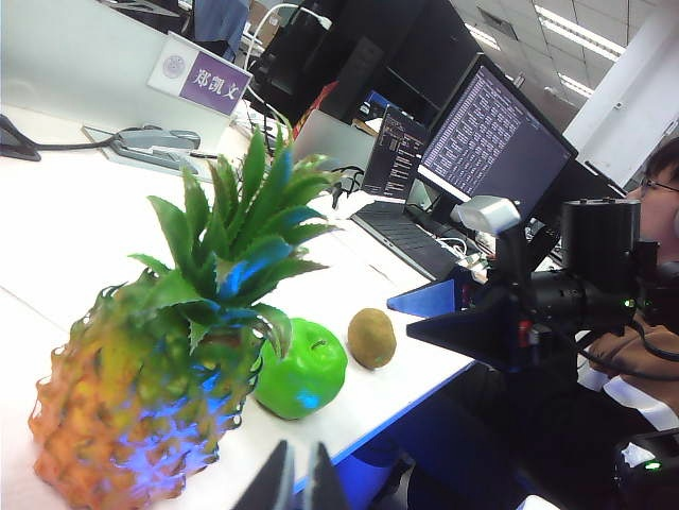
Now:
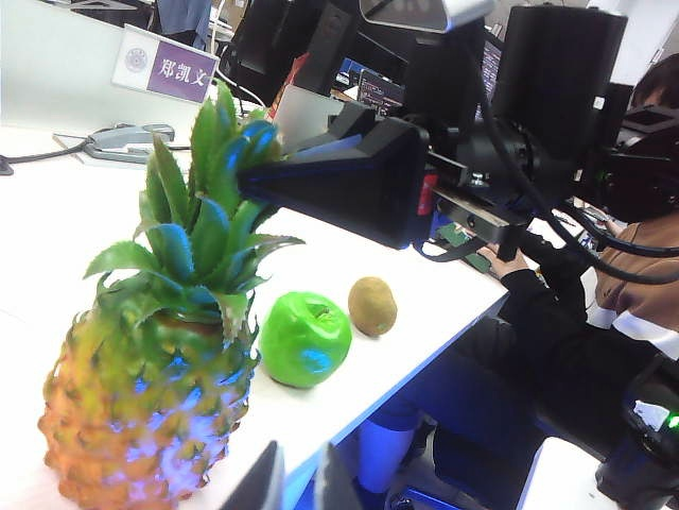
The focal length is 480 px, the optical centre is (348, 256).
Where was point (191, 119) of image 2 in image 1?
[216, 129]
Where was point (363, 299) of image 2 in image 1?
[364, 330]
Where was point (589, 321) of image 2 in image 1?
[580, 381]
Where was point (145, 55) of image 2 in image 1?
[183, 63]
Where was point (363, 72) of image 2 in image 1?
[388, 108]
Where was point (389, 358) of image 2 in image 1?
[383, 393]
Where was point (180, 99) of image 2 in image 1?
[210, 109]
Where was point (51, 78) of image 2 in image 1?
[89, 72]
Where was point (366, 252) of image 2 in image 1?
[369, 282]
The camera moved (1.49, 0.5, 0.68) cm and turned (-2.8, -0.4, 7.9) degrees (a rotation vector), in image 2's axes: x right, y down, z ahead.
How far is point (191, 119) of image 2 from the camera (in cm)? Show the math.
In image 1: (216, 129)
Lens distortion: small
Without the rotation = (216, 129) rotated by (2.8, 0.4, -7.9) degrees = (200, 123)
Shift in x = 200 - 191 = 9 px, too small to triangulate
Depth by eye ≈ 87.0 cm
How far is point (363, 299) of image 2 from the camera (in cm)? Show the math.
In image 1: (364, 330)
Lens distortion: small
Without the rotation = (364, 330) rotated by (2.8, 0.4, -7.9) degrees = (376, 303)
Shift in x = 376 - 363 = 13 px
Pixels from centre = 376 - 348 = 28 px
Depth = (focal length × move right - pixels from centre × move ahead) / shift = (480 × 1.49 - 28 × 0.68) / 13 = (715.2 - 19.04) / 13 = 696.16 / 13 = 53.6 cm
